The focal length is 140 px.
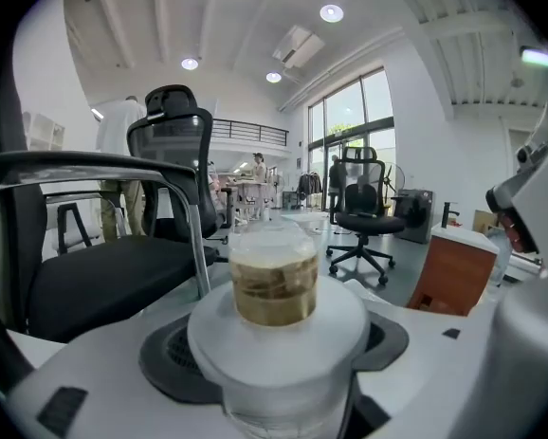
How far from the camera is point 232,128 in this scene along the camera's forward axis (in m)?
4.904

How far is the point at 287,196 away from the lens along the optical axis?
5.788 meters

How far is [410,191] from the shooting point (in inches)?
66.39

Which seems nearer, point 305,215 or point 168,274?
point 168,274

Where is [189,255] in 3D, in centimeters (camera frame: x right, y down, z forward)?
(-22.4, 9.3, 33.9)

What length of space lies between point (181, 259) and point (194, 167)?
49.6 centimetres

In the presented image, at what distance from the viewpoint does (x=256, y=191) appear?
6.812 feet

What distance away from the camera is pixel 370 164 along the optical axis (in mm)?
1209

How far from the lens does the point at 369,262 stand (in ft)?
3.349

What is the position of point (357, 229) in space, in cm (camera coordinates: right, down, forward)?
(58.2, 6.8, 90.2)

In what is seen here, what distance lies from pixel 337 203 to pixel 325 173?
386.1 cm

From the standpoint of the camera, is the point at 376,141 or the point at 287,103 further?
the point at 287,103

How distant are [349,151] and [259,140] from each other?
5.010 m

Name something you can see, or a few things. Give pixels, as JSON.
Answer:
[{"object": "bottle", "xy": [277, 336]}, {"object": "brownish cap", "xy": [273, 275]}]

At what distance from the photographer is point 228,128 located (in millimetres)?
4848

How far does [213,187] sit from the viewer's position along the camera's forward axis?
215.8 centimetres

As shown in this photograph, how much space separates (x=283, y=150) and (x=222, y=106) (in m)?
3.045

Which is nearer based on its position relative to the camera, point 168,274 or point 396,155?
point 168,274
